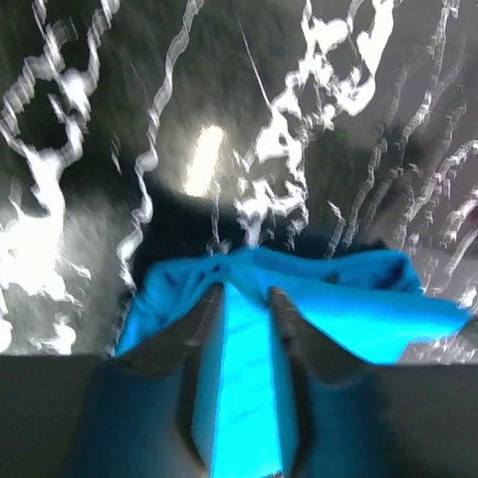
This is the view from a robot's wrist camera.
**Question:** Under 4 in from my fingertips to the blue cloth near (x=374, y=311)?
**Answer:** No

